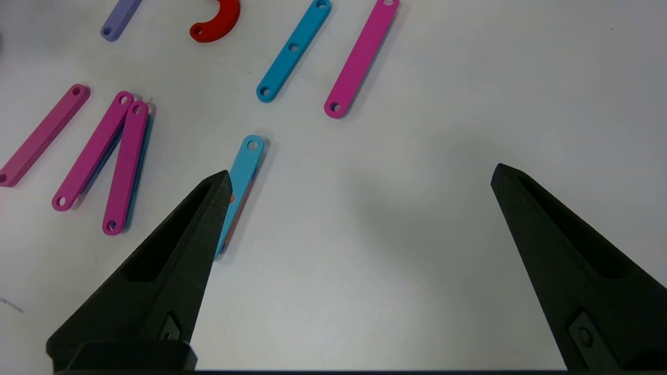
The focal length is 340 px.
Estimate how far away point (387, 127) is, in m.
0.298
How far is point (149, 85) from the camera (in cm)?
34.1
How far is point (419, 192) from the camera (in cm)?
28.3
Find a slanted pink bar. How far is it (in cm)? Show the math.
Position in the image: (79, 175)
Endpoints: (57, 210), (130, 93)
Span in the image = √((130 − 57)² + (210 − 93)²) = 138 px
Actual span ≈ 12.9 cm
Depth = focal length × actual span ÷ span in the image = 340 × 12.9 ÷ 138 = 31.8 cm
